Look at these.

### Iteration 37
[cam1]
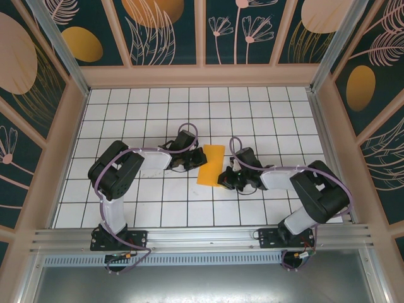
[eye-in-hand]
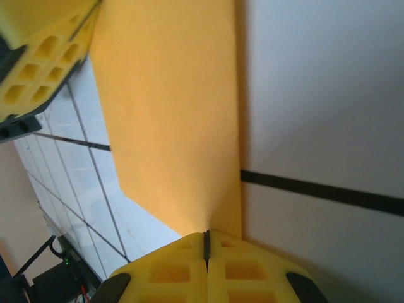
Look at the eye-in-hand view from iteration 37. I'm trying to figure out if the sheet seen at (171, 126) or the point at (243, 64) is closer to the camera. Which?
The point at (243, 64) is closer.
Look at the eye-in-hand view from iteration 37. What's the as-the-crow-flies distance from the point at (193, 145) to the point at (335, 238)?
~2.0 inches

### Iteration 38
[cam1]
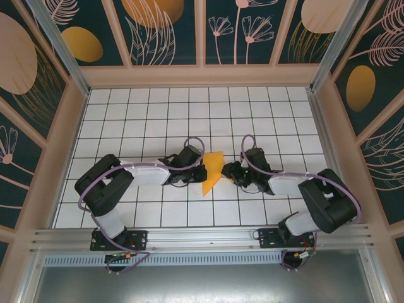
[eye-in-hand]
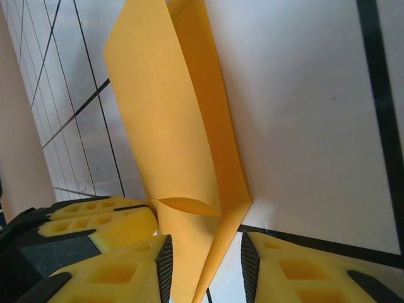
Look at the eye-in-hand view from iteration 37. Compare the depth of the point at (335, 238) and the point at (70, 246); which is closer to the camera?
The point at (335, 238), by the look of it.
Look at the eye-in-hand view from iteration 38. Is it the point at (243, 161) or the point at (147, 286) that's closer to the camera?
Pretty sure it's the point at (147, 286).
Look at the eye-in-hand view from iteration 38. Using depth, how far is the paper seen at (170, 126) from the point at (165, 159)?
My estimate is 0.8 inches.
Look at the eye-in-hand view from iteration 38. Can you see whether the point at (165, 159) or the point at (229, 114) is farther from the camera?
The more distant is the point at (165, 159).
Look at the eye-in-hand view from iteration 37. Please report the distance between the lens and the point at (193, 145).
It's roughly 3.5 inches from the lens.
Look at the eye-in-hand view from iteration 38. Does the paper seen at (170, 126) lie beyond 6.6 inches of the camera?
No.
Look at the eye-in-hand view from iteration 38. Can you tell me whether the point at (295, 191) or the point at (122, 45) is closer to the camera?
The point at (295, 191) is nearer the lens.
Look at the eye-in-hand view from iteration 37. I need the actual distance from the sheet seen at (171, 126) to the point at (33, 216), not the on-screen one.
About 27.7 inches apart.
